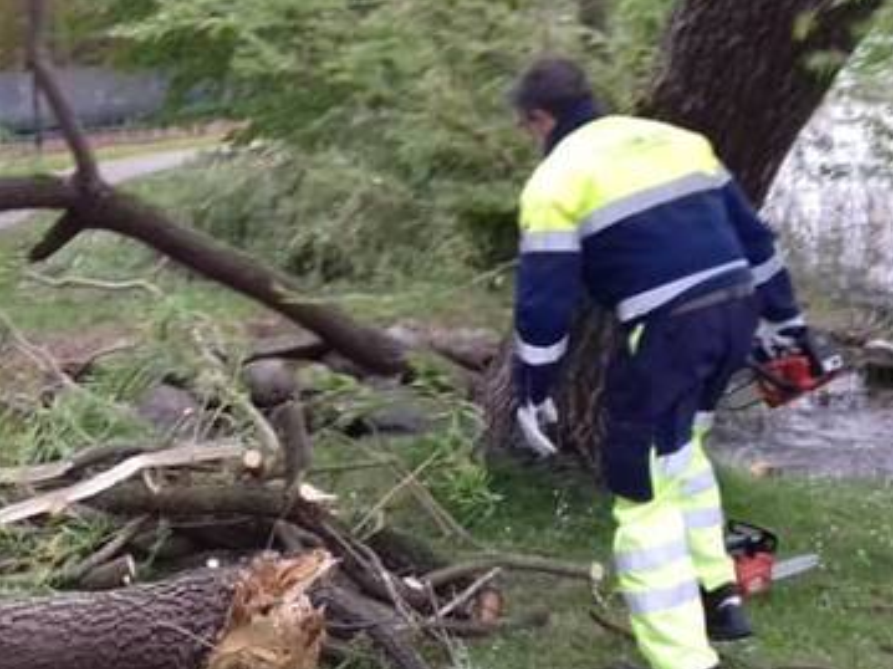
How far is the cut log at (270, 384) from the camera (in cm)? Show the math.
Edges: (242, 383), (300, 384)
Actual size ≈ 20.9 cm
Apparent size = √((300 − 242)² + (384 − 383)²) = 58 px
Focal length ≈ 1620 px
Distance = focal length × actual size / apparent size = 1620 × 20.9 / 58 = 583.8 cm
